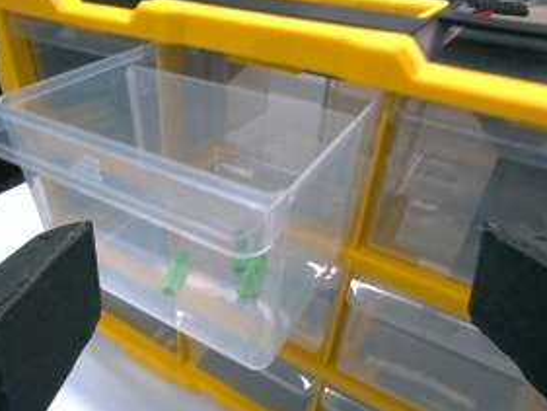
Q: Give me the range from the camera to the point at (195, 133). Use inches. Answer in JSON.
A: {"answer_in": 7.8}
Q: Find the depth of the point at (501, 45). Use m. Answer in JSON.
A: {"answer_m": 0.191}
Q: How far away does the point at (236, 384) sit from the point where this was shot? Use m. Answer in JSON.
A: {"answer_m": 0.338}
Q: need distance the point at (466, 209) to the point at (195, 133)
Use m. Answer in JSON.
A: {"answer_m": 0.123}
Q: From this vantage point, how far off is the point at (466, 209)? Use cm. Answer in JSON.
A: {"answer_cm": 18.1}
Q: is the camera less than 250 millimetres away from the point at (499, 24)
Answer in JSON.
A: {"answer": true}
